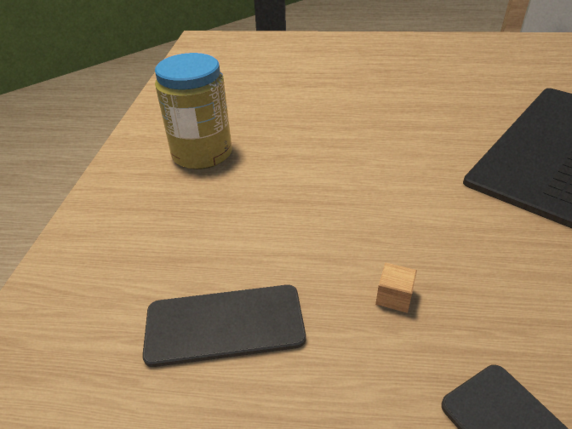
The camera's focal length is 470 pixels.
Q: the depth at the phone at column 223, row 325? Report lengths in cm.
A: Approximately 44.5 centimeters
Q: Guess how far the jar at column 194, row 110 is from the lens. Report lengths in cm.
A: Approximately 58.7 centimeters
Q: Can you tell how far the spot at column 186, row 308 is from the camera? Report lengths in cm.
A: Approximately 46.1 centimeters
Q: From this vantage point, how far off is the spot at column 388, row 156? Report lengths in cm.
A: Approximately 66.5 centimeters
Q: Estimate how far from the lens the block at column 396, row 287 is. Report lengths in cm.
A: Approximately 44.4 centimeters
